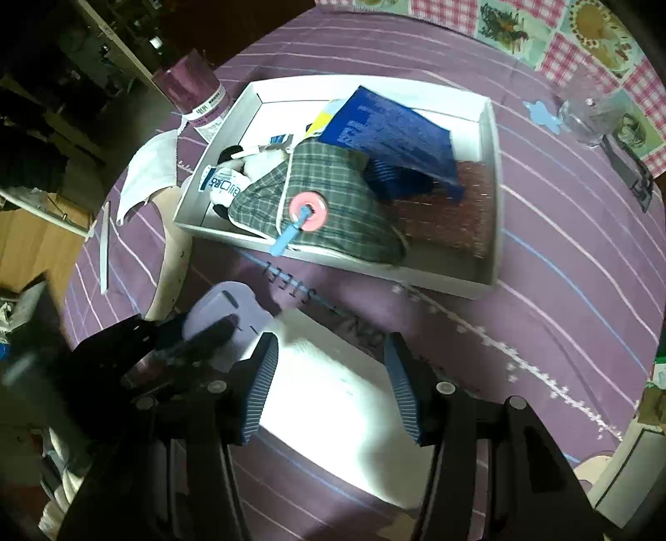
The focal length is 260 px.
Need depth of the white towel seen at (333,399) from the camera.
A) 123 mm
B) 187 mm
A

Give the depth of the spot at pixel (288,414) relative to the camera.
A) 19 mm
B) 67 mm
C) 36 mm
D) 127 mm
D

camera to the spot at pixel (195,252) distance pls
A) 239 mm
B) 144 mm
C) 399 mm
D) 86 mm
A

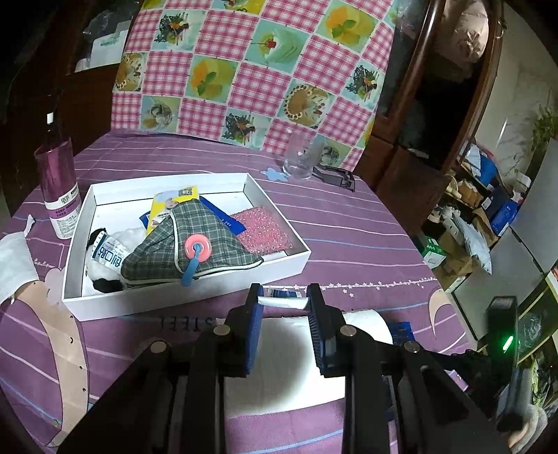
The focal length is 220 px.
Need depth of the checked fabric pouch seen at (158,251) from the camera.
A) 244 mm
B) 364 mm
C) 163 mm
C

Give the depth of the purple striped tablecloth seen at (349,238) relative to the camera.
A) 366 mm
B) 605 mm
A

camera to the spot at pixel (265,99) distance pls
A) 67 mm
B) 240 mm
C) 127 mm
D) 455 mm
D

